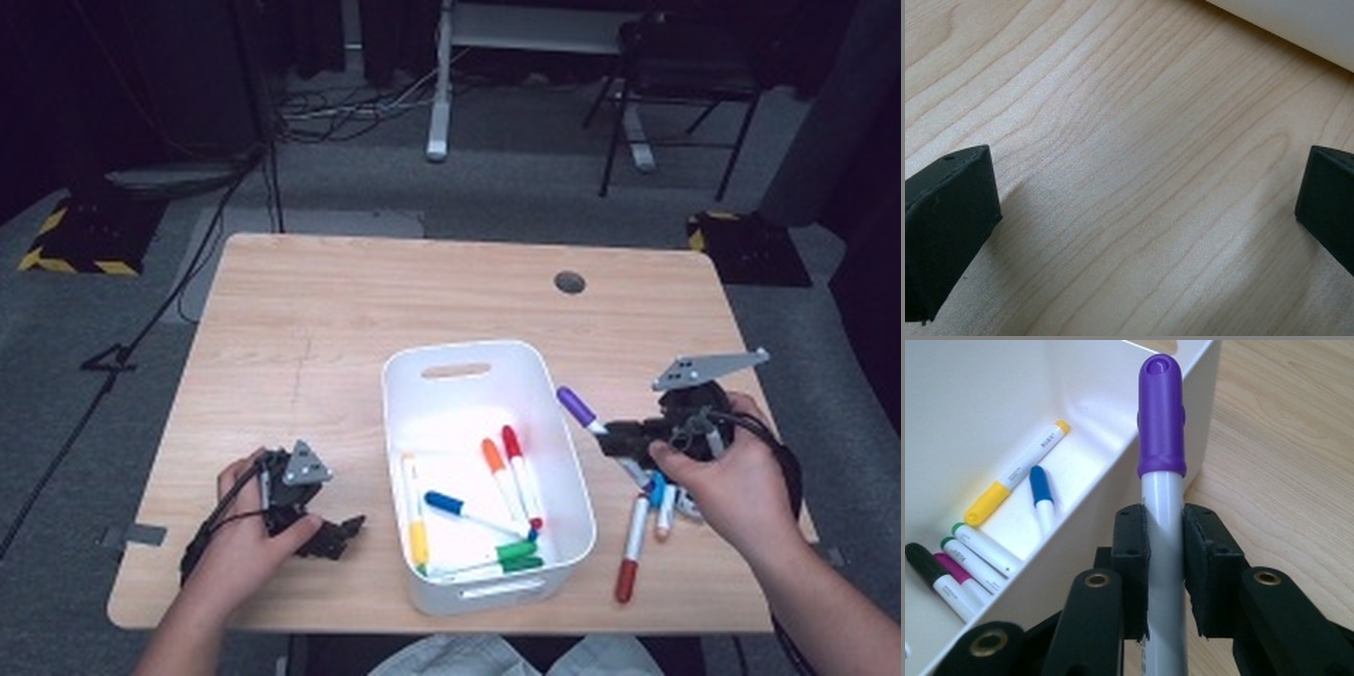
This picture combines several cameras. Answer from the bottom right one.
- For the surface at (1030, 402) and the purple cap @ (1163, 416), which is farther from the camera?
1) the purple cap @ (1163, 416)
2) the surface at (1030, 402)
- 2) the surface at (1030, 402)
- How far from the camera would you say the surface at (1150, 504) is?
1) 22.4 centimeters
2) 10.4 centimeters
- 2) 10.4 centimeters
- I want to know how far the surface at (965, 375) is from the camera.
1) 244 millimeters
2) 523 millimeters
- 1) 244 millimeters
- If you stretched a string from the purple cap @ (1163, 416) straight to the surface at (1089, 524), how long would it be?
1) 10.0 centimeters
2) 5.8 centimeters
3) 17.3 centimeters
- 2) 5.8 centimeters
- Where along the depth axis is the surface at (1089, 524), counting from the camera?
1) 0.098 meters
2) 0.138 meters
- 2) 0.138 meters
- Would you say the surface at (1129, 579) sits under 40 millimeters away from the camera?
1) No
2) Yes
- 1) No
